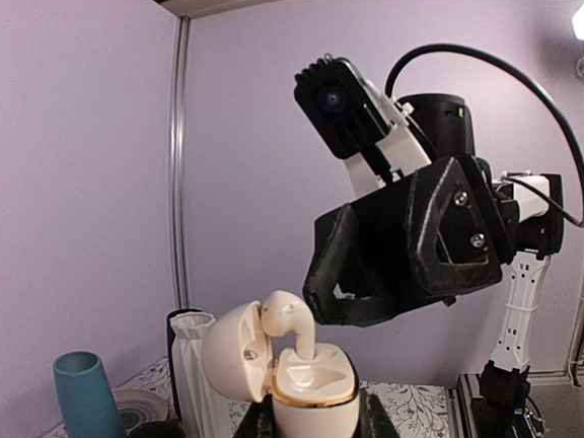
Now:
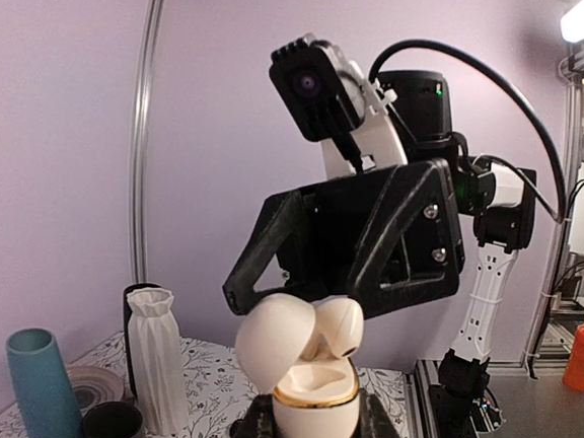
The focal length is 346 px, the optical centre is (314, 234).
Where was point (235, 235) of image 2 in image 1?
[275, 260]
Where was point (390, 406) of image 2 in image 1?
[433, 420]
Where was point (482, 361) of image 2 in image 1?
[521, 370]
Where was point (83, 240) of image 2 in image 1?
[126, 270]
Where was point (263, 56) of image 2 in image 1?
[285, 86]
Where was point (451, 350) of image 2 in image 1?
[490, 361]
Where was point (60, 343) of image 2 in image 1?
[106, 366]
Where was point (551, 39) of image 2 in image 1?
[565, 40]
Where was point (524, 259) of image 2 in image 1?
[558, 266]
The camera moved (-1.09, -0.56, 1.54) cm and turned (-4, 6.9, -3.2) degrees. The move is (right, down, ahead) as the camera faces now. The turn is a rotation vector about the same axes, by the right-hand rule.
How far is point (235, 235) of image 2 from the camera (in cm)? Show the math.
In image 1: (275, 260)
Lens distortion: small
Without the rotation = (275, 260) rotated by (4, -6.9, 3.2) degrees = (231, 233)
Disparity in x = 231 - 235 = -4 px, too small to triangulate
Depth ≈ 79.4 cm
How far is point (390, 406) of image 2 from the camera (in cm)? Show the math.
In image 1: (433, 420)
Lens distortion: too large to triangulate
Depth ≈ 60.3 cm
